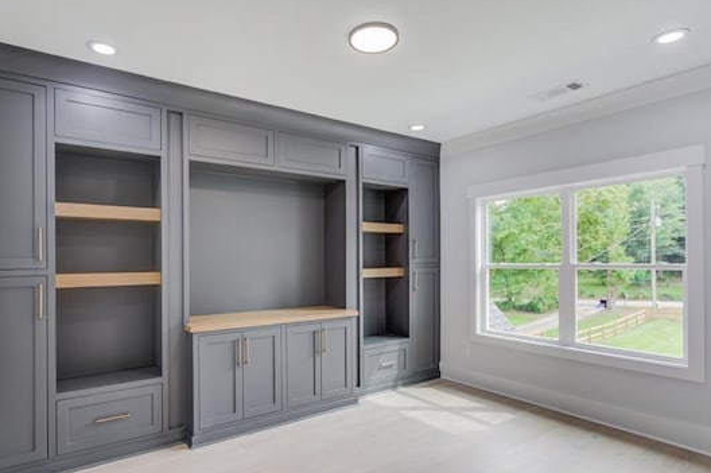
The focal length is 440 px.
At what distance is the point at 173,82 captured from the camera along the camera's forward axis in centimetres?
309

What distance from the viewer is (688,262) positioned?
3.15m

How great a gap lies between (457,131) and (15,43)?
3.53 metres

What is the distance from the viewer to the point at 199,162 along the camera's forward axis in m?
3.39

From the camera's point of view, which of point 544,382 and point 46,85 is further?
point 544,382

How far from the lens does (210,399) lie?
316 centimetres

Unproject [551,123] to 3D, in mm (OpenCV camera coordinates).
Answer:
(1720, -987, 3942)

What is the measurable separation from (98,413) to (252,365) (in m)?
1.08

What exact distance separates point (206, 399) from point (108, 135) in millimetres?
1979

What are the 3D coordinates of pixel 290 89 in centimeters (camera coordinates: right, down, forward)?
(-49, -108, 327)

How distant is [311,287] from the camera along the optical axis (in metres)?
4.43

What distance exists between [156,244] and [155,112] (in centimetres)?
95

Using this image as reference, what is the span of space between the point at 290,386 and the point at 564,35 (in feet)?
10.2

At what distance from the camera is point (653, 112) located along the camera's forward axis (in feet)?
11.0

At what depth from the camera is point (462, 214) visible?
4749 millimetres

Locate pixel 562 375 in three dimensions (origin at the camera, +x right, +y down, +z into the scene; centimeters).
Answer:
(180, 122, 381)

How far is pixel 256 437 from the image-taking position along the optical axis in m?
3.25

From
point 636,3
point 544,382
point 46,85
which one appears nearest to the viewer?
point 636,3

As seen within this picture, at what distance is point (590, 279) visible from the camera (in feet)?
12.4

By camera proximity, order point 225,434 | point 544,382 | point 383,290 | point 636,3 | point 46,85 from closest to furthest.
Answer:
point 636,3 < point 46,85 < point 225,434 < point 544,382 < point 383,290

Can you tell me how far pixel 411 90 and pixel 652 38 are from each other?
148cm

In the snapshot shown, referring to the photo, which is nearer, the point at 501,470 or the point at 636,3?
the point at 636,3

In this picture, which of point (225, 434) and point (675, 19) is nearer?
point (675, 19)
